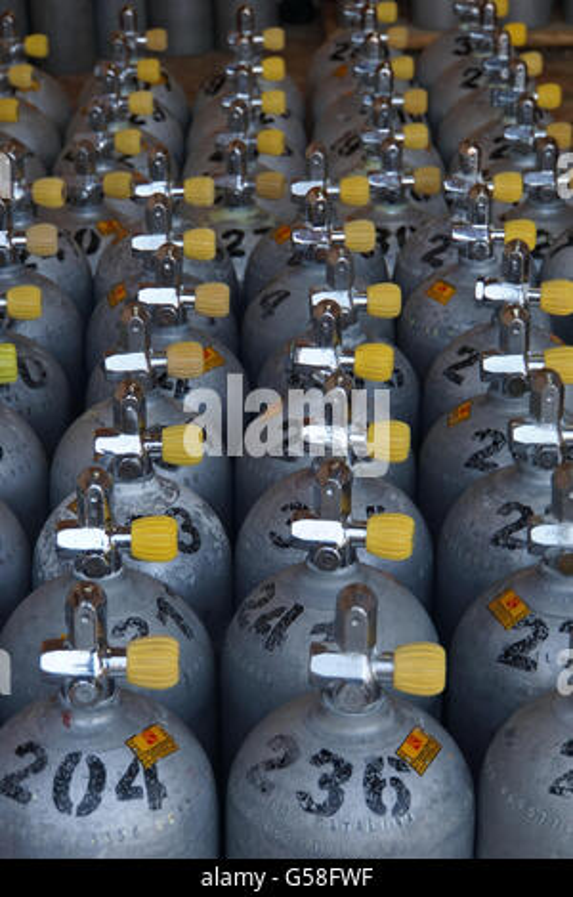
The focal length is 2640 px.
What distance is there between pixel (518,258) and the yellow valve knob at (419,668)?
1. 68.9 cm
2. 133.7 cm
1.
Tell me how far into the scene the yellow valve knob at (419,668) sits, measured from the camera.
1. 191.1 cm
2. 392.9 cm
1.
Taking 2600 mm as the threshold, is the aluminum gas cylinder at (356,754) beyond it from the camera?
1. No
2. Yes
1.
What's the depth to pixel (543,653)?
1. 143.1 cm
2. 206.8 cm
2.
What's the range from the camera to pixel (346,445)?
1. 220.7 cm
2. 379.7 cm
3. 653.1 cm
1.
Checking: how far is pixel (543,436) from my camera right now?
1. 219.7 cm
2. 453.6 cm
1.
